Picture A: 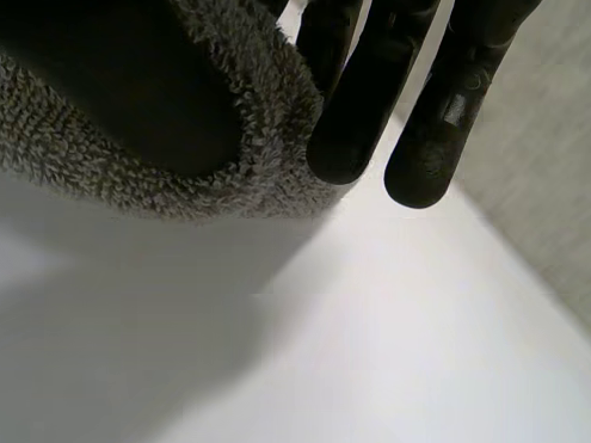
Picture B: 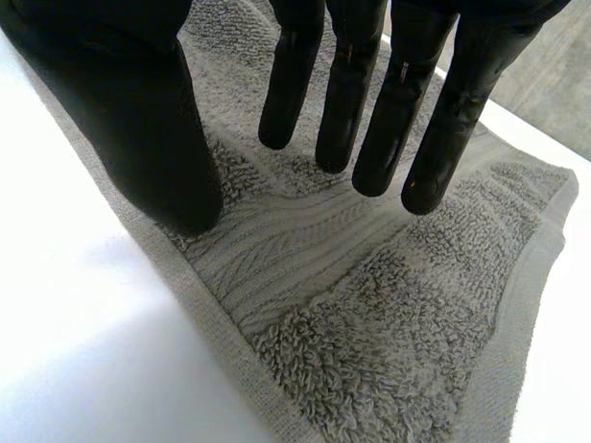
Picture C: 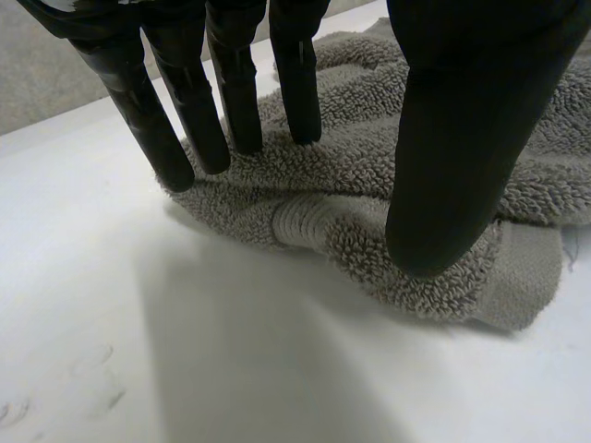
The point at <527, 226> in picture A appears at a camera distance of 57.5 centimetres.
